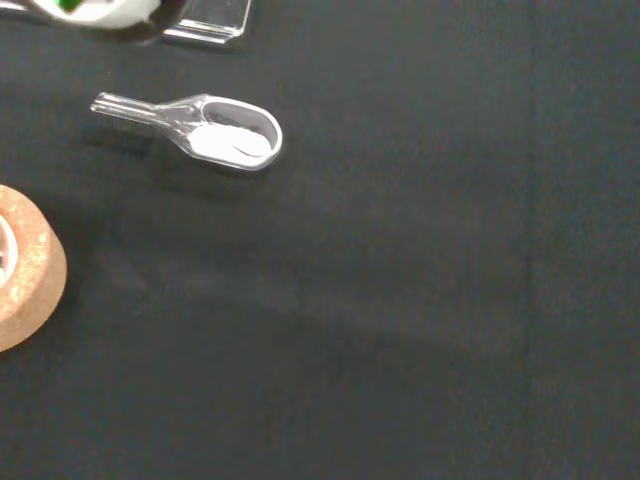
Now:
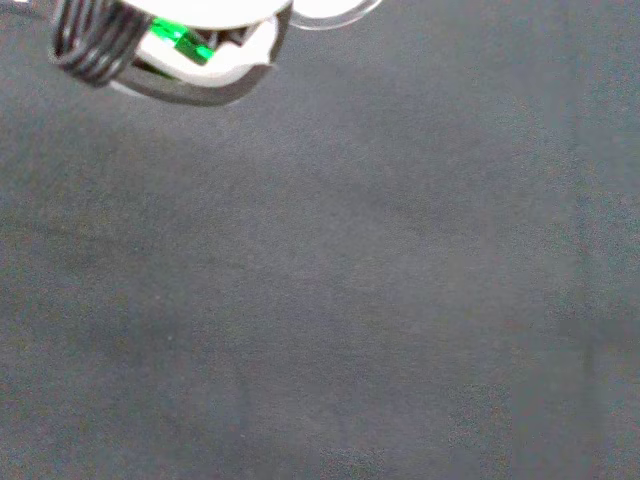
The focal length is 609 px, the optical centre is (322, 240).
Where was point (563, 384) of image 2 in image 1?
[508, 282]
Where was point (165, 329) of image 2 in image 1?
[249, 249]
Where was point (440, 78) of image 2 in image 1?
[433, 69]
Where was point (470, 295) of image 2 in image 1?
[448, 225]
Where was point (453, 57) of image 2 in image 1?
[444, 52]
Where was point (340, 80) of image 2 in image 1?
[359, 75]
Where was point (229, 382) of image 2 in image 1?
[290, 281]
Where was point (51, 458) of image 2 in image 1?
[189, 323]
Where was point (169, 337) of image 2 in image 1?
[252, 254]
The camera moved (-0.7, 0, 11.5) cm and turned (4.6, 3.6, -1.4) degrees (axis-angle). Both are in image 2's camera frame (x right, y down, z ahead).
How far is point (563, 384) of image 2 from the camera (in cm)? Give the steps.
In image 1: (508, 282)
Lens distortion: small
With the camera's turn undone = (508, 282) rotated by (-4.6, -3.6, 1.4) degrees = (467, 334)
Parallax in x = 467 - 563 = -96 px
Pixels from centre = 467 - 322 = 145 px
Depth = (focal length * move right - pixels from centre * move ahead) / parallax = (609 * (-0.7) - 145 * 11.5) / (-96) = (-426.3 - 1667.5) / (-96) = -2093.8 / (-96) = 21.8 cm
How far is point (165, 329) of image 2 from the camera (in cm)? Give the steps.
In image 1: (249, 249)
Lens distortion: small
With the camera's turn undone = (249, 249) rotated by (-4.6, -3.6, 1.4) degrees = (209, 296)
Parallax in x = 209 - 165 = 44 px
Pixels from centre = 209 - 322 = -113 px
Depth = (focal length * move right - pixels from centre * move ahead) / parallax = (609 * (-0.7) - (-113) * 11.5) / 44 = (-426.3 - (-1299.5)) / 44 = 873.2 / 44 = 19.8 cm
